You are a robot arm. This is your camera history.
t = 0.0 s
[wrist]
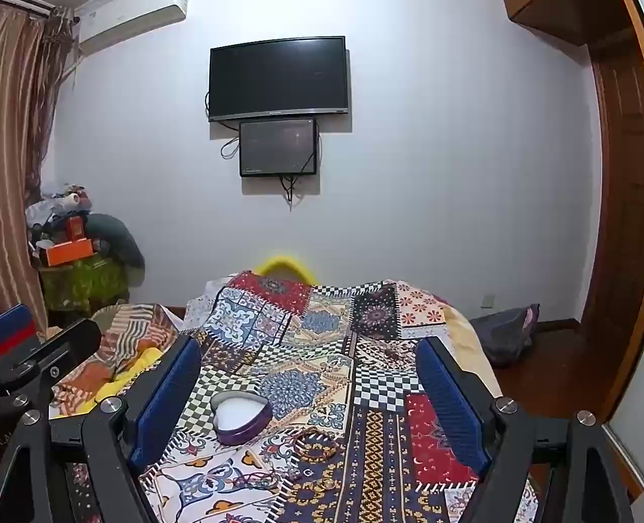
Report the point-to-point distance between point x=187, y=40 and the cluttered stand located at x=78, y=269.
146 cm
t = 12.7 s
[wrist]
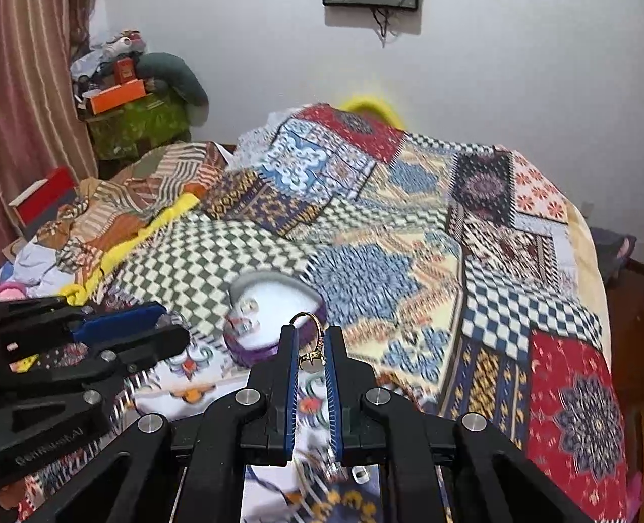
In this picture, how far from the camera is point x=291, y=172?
57 cm
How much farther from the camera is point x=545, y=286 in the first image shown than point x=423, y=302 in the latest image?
138 cm
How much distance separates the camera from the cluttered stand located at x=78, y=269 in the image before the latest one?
129 cm
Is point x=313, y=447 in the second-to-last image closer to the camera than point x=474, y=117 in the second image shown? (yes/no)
Yes
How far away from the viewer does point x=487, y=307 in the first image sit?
173 cm
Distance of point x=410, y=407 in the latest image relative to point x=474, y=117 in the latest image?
144 cm
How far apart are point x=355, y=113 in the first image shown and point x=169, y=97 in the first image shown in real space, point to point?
108 cm
